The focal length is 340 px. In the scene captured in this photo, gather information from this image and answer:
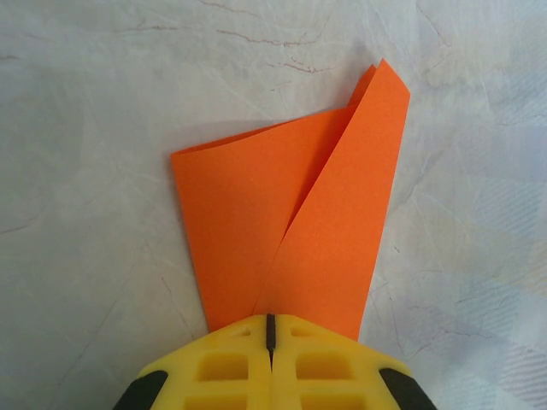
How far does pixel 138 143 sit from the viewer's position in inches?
2.55

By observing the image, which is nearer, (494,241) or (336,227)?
(336,227)

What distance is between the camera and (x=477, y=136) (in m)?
0.160

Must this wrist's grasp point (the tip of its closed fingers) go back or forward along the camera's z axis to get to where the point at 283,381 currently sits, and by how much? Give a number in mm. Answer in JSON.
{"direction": "back", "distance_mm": 34}

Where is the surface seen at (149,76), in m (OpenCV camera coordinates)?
(-0.023, -0.025, 0.064)

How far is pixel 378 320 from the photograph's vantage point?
0.435 feet

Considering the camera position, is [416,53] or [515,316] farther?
[515,316]

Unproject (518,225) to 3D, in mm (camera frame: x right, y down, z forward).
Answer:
(170, 14, 226)

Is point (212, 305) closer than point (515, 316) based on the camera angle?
Yes

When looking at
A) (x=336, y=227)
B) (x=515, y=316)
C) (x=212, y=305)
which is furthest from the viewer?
(x=515, y=316)

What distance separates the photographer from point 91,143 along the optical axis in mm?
60

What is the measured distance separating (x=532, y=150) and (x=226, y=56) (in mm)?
233

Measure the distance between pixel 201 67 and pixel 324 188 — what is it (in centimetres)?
4.6

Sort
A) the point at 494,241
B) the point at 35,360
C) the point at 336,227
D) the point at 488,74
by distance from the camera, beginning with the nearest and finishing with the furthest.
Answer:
the point at 35,360
the point at 336,227
the point at 488,74
the point at 494,241

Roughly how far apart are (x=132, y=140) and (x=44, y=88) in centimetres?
1.6

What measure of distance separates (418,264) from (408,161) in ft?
0.159

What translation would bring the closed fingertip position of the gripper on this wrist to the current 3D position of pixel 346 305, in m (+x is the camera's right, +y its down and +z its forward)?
(0.025, -0.002, 0.019)

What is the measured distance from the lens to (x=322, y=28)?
88 mm

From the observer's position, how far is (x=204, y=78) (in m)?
0.071

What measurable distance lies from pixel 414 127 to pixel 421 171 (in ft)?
0.063

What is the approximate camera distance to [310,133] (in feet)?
0.293

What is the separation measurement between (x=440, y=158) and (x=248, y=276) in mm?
103

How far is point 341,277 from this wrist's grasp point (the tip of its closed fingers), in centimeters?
2.9

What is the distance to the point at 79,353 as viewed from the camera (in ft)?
0.213

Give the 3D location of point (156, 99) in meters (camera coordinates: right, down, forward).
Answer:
(-0.022, -0.021, 0.066)

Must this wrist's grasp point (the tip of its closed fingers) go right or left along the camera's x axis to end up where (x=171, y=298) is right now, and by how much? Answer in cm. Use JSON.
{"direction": "left", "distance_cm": 2.3}

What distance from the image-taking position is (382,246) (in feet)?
0.410
